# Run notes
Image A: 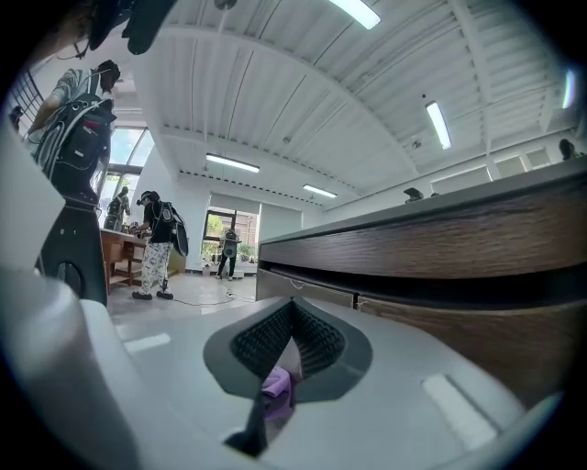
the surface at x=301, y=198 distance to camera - 5.29 m
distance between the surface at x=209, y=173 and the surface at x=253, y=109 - 2.67 m
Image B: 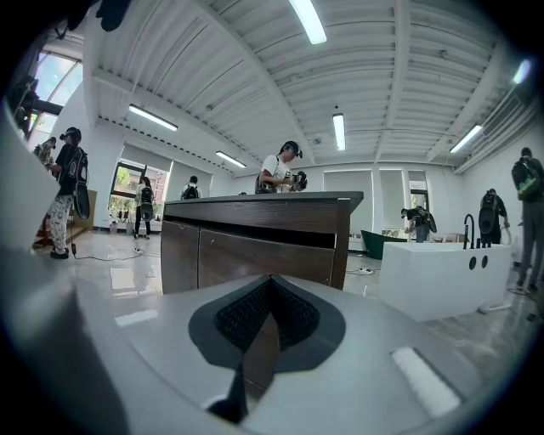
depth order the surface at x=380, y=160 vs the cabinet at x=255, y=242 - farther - The surface at x=380, y=160
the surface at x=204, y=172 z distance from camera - 4.76 m
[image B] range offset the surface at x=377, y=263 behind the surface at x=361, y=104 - 0.49 m
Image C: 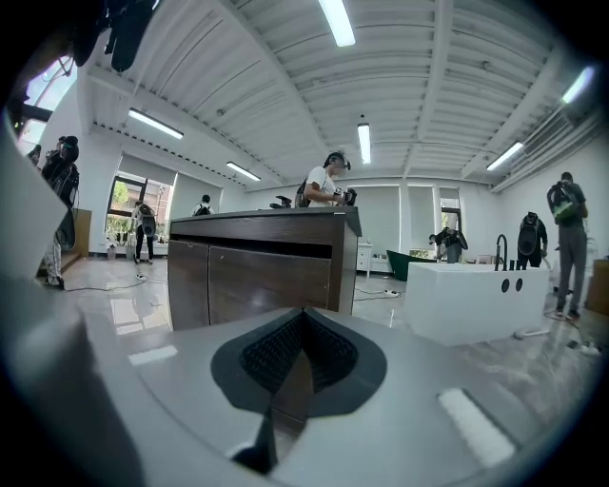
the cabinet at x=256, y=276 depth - 0.30 m
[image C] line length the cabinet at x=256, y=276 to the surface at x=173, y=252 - 0.51 m
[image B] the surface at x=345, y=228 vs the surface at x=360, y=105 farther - The surface at x=360, y=105
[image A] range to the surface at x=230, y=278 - 3.25 m
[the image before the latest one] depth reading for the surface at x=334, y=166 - 3.89 m
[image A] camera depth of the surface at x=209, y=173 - 3.70 m
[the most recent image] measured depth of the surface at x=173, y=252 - 0.50 m
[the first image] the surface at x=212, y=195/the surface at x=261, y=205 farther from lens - The surface at x=261, y=205
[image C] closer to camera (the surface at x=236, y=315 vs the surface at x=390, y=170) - The surface at x=236, y=315
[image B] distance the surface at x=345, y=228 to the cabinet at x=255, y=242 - 0.16 m
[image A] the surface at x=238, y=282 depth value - 3.07 m
